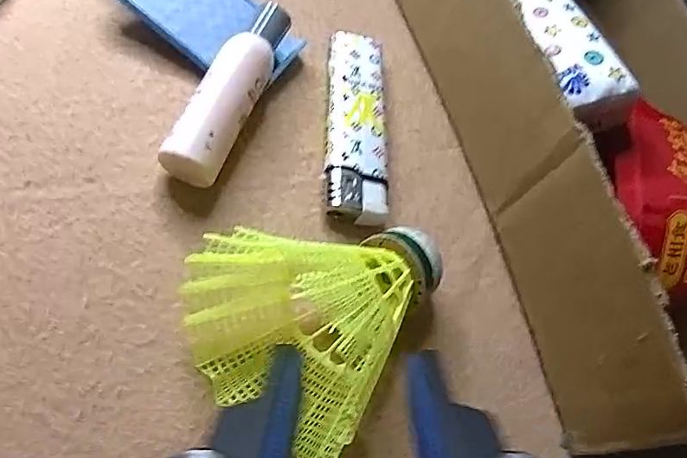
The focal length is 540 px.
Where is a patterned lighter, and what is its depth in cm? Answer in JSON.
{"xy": [354, 160], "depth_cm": 19.8}
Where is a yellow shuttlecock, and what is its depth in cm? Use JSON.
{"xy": [258, 293], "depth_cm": 13.3}
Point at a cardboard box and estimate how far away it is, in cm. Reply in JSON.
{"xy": [628, 379], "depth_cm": 15.9}
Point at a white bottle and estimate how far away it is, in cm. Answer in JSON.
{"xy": [195, 149], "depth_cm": 16.6}
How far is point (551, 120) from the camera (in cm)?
17.7
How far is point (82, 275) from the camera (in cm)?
15.4
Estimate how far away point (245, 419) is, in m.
0.092
